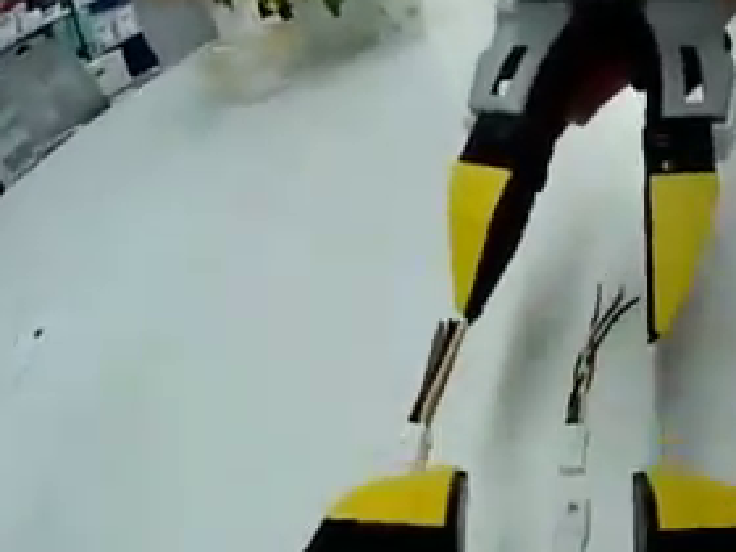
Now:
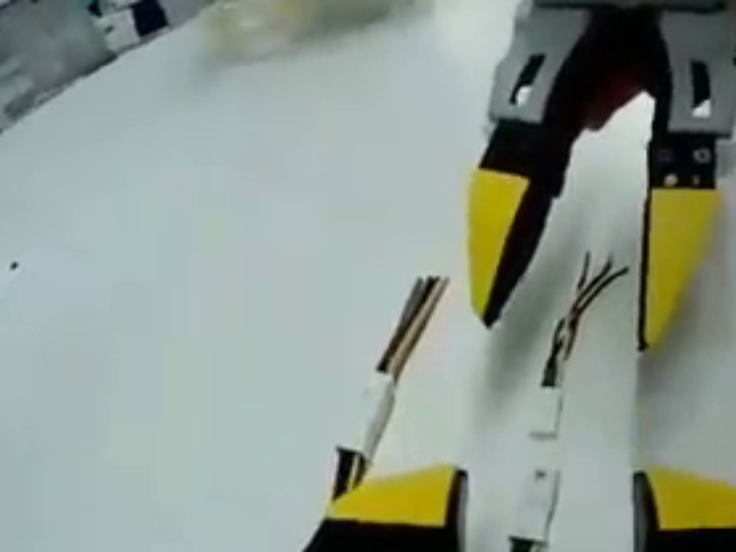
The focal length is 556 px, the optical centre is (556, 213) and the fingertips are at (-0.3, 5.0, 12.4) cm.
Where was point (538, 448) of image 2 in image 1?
[568, 482]
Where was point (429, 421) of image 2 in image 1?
[453, 453]
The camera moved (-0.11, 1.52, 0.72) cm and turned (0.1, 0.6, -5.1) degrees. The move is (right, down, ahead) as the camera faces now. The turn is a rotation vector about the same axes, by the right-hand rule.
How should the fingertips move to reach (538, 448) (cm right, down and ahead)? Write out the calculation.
Same point in image 1: (568, 482)
Lens distortion: too large to triangulate
Depth by eye ~ 16.9 cm
Right of the camera ~ -0.6 cm
Down from the camera ~ 7.6 cm
From the fingertips = (right, down, depth) - fingertips = (-0.6, 7.6, 16.9) - (-0.3, 5.0, 12.4) = (-0.3, 2.6, 4.5) cm
Between the fingers? no
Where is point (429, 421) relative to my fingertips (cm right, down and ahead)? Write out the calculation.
Same point in image 1: (453, 453)
Lens distortion: too large to triangulate
Depth by eye ~ 17.9 cm
Right of the camera ~ -4.4 cm
Down from the camera ~ 7.2 cm
From the fingertips = (right, down, depth) - fingertips = (-4.4, 7.2, 17.9) - (-0.3, 5.0, 12.4) = (-4.1, 2.2, 5.5) cm
Between the fingers? no
